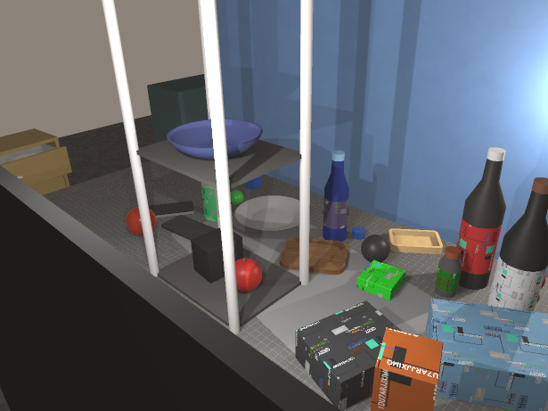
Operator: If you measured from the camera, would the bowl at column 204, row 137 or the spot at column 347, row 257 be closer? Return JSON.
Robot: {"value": "bowl at column 204, row 137"}
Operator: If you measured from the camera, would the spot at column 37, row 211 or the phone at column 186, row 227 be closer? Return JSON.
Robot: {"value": "spot at column 37, row 211"}
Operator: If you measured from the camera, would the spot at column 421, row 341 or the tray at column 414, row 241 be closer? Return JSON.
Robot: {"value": "spot at column 421, row 341"}
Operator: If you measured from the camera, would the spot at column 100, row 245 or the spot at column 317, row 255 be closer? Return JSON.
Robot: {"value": "spot at column 100, row 245"}
